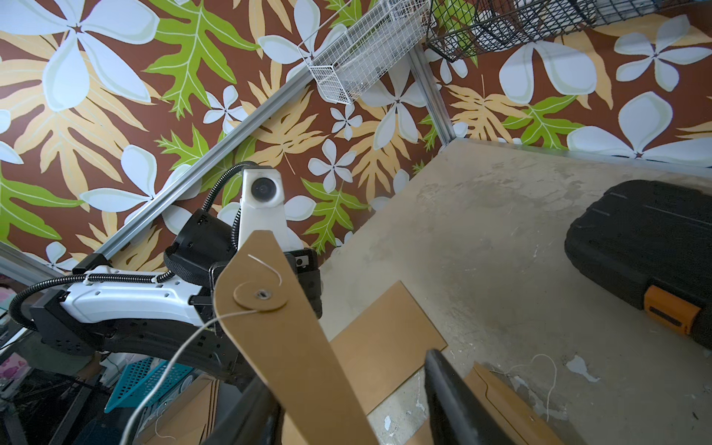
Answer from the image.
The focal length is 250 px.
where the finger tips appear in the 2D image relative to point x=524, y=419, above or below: above
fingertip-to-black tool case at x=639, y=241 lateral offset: right 347 mm
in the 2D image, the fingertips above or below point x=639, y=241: below
